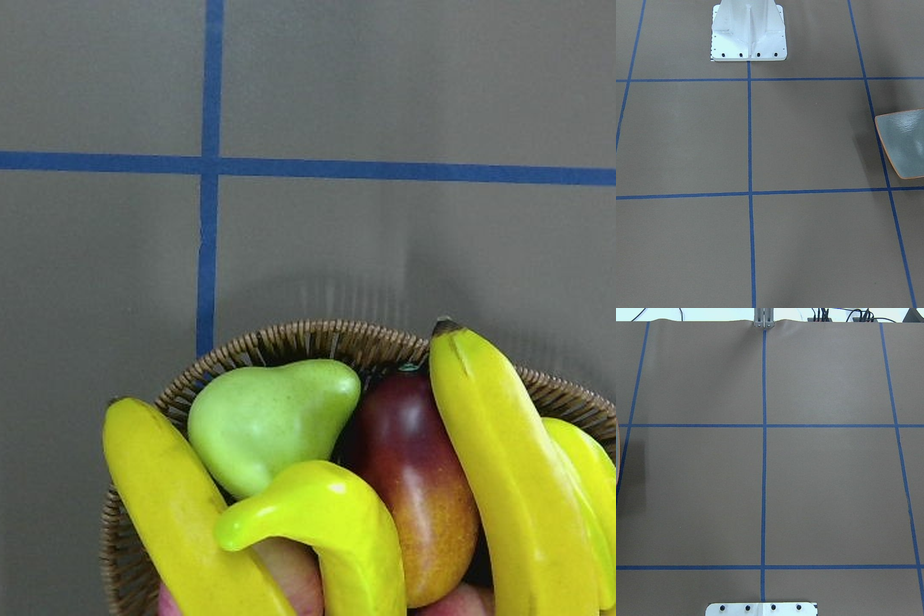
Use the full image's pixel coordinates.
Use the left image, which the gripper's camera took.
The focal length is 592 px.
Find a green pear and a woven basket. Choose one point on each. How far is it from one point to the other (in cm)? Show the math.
Green pear: at (267, 416), depth ≈ 25.2 cm
Woven basket: at (287, 339), depth ≈ 27.9 cm
Offset in the image plane ≈ 3.2 cm
Depth offset = 27.9 − 25.2 = 2.7 cm
Straight-line distance = √(offset in the image plane² + depth offset²) = √(3.2² + 2.7²) = 4.2 cm
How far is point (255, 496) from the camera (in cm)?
21.8
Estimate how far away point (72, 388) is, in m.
0.336
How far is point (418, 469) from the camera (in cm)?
24.7
